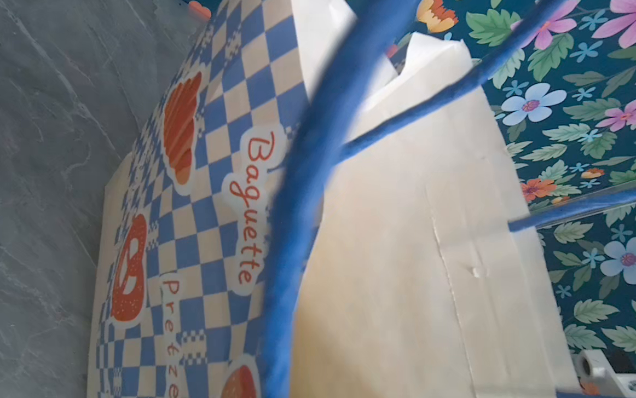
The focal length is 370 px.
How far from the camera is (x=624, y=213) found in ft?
2.851

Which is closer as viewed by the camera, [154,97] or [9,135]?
[9,135]

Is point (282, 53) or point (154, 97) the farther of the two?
point (154, 97)

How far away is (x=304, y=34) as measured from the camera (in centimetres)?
12.2

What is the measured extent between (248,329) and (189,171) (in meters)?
0.071

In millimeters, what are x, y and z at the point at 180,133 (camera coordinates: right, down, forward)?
(-61, -26, 156)

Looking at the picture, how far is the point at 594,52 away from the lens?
1.887 ft

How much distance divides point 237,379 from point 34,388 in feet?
0.850

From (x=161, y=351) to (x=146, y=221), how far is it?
6.1 cm

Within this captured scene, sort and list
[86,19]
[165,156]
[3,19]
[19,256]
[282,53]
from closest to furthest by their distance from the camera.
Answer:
[282,53], [165,156], [19,256], [3,19], [86,19]

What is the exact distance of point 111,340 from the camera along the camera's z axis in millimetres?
195

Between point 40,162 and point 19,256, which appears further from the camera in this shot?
point 40,162

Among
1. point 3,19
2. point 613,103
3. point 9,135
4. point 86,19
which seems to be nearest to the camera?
point 9,135

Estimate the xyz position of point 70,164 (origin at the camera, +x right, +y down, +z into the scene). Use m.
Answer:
(-0.228, -0.030, 0.315)

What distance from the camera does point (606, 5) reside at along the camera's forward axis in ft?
1.695

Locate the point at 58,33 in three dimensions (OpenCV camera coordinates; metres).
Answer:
(-0.262, -0.156, 0.350)

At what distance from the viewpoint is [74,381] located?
10.42 inches

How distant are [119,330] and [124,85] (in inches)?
11.13

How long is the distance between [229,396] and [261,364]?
0.031 meters

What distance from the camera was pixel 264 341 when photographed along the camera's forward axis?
0.260ft

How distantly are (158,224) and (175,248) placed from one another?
0.079ft

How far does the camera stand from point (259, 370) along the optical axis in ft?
0.267

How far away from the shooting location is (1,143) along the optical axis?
0.934ft
